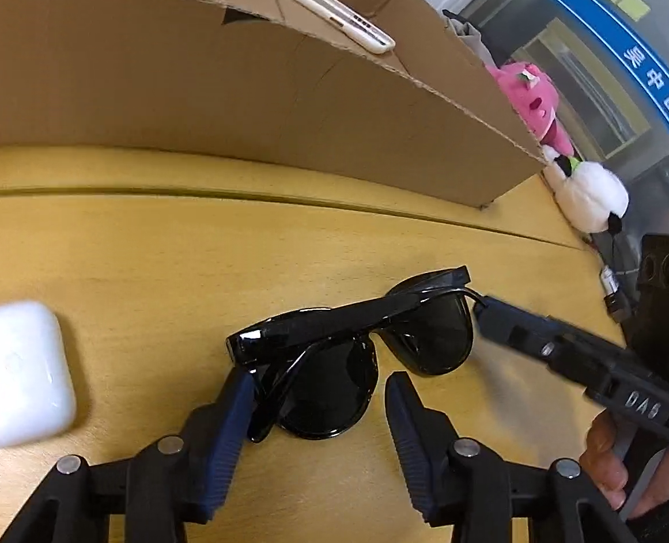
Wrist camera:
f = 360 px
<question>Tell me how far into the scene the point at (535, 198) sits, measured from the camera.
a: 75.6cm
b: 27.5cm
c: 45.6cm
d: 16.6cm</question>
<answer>c</answer>
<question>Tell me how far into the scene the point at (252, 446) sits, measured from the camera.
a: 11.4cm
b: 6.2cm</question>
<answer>a</answer>
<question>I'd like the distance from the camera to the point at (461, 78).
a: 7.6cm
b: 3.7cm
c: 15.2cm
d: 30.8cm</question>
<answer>d</answer>
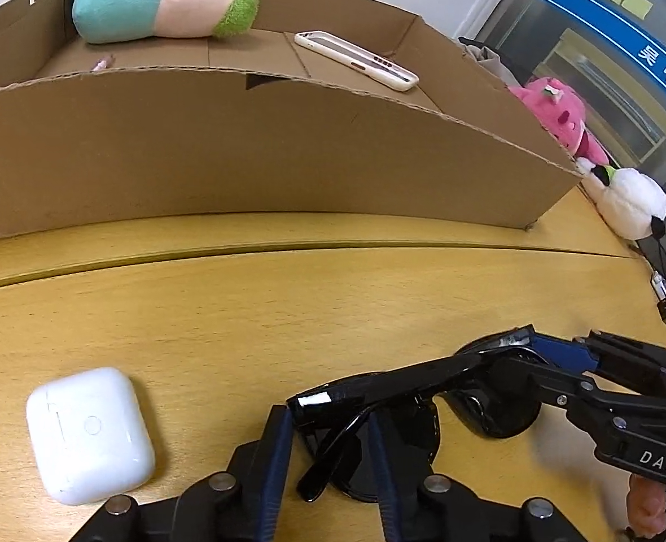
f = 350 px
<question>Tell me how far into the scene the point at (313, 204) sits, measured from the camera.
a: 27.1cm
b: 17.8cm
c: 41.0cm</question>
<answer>b</answer>
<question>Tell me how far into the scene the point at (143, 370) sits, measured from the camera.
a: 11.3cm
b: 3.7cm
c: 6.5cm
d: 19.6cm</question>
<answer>a</answer>
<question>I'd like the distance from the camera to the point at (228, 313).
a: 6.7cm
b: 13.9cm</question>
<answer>b</answer>
